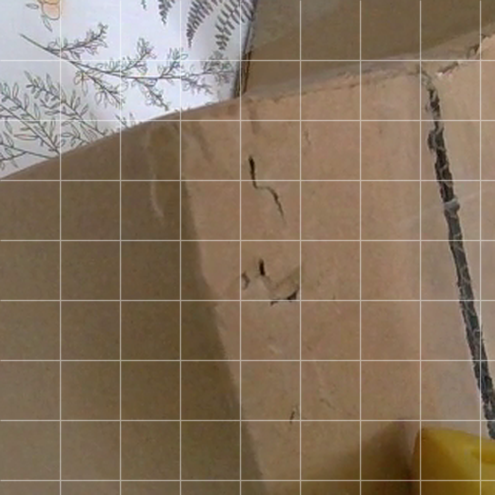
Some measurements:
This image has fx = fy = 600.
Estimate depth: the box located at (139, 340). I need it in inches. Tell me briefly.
Looks like 3.1 in.

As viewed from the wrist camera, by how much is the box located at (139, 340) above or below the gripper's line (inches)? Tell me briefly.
Looks like 1.1 in up.

